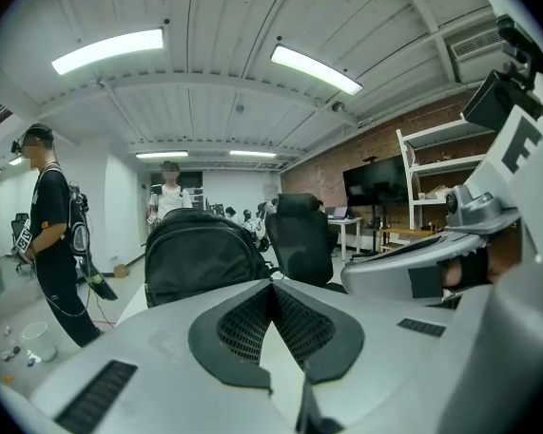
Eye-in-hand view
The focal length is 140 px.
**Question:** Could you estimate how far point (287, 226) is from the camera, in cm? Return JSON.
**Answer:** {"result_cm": 95.5}

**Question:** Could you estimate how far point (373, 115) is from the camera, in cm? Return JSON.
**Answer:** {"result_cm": 219.9}

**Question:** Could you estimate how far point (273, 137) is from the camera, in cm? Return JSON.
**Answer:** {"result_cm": 331.6}

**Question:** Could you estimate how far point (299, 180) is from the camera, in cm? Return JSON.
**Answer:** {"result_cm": 466.6}

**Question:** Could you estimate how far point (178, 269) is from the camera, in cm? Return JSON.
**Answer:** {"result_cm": 24.4}

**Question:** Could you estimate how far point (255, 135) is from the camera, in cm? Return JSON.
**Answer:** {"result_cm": 315.1}

